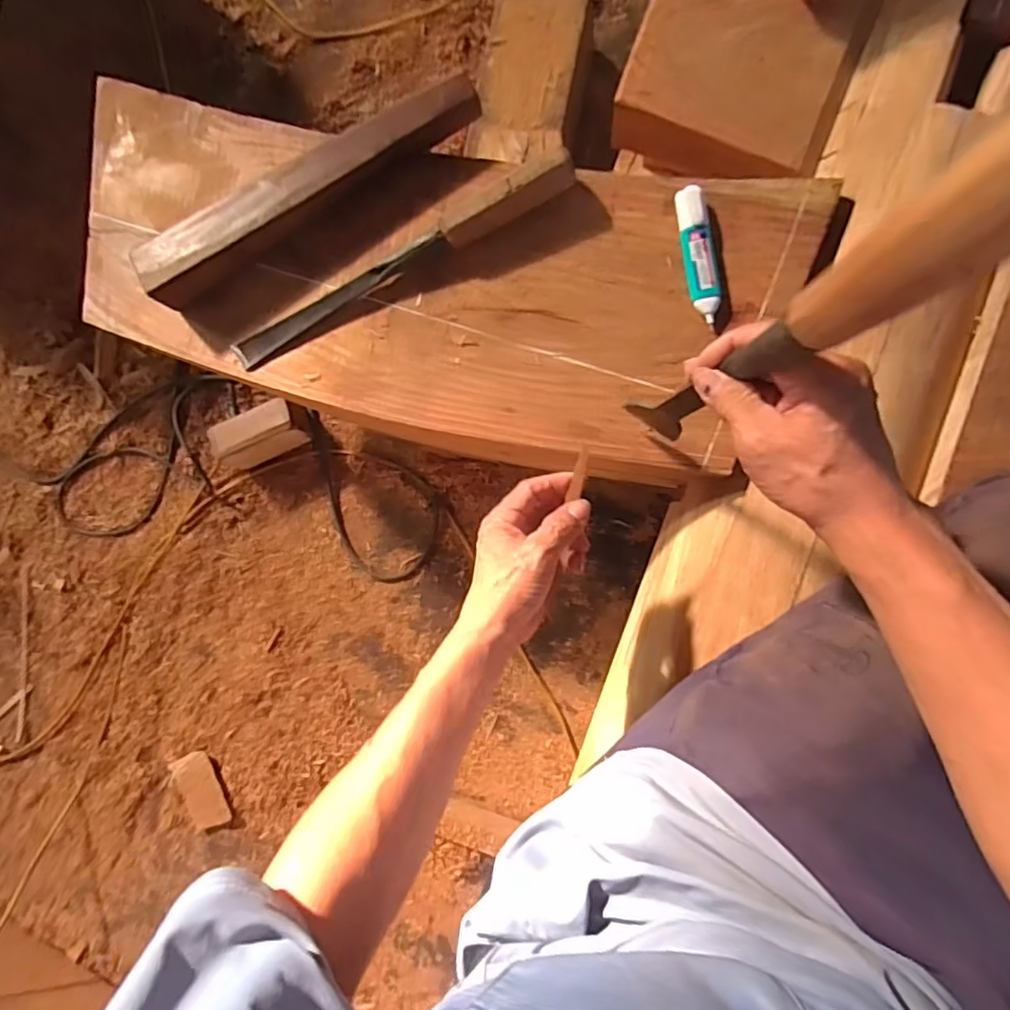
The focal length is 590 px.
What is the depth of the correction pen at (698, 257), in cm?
50.1
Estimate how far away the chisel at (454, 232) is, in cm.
52.3
